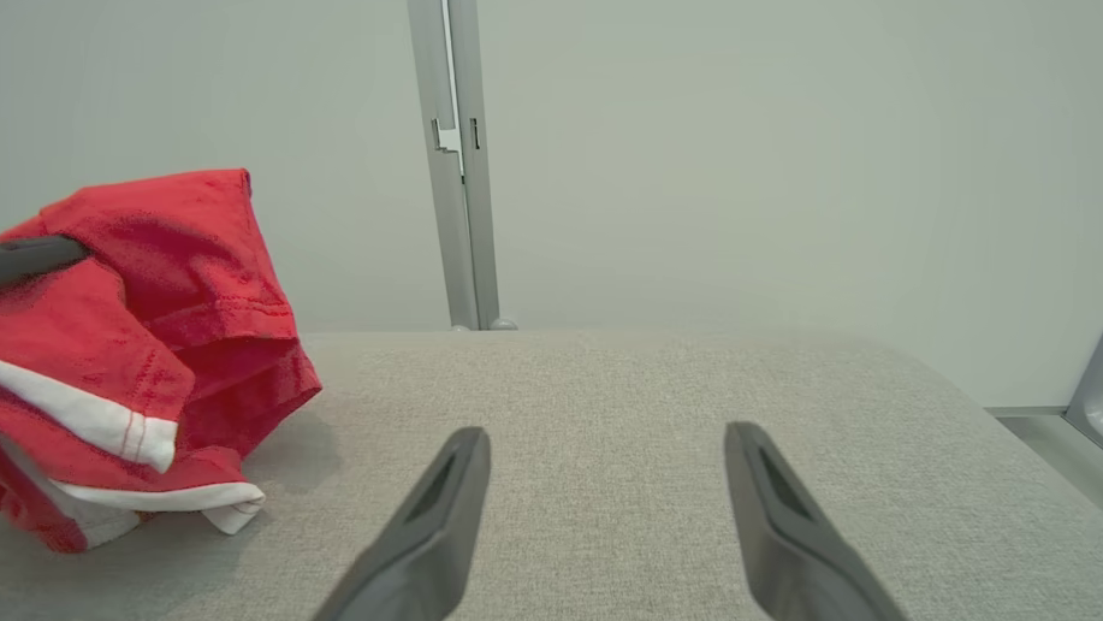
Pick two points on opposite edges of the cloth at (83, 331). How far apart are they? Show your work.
True size ~ 14.6 cm
Edge pixels: (64, 199), (113, 536)
Apparent size = sqrt((113 - 64)**2 + (536 - 199)**2) = 341 px
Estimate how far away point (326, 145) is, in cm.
67.9
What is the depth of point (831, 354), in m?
0.462
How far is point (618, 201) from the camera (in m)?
0.732
